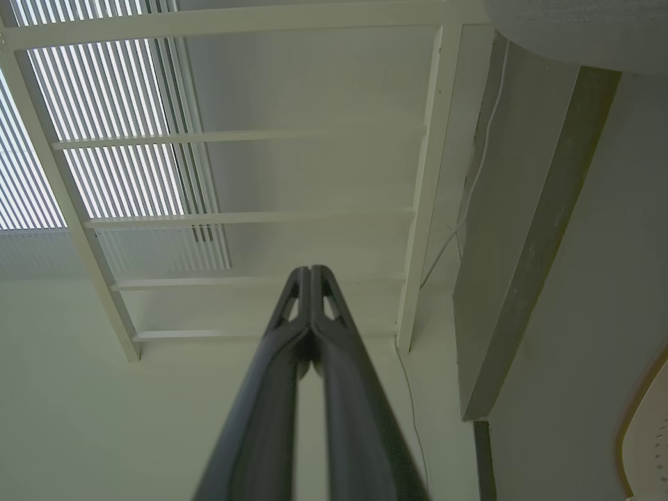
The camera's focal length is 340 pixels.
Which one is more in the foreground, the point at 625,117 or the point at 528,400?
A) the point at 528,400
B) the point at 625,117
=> B
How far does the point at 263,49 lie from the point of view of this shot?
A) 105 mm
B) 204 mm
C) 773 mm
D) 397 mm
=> C
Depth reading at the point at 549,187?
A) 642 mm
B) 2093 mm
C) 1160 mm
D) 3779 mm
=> A
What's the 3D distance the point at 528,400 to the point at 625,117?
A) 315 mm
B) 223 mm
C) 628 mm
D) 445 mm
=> C
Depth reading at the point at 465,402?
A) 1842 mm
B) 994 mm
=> B
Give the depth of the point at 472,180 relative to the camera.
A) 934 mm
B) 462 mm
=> A
